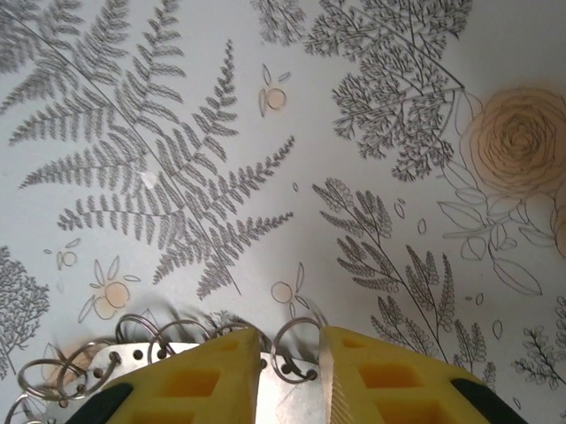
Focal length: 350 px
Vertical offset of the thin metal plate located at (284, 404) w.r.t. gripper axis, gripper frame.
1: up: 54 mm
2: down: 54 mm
2
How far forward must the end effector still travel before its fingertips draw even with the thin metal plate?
21 mm
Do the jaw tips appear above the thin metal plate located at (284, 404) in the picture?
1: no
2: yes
2
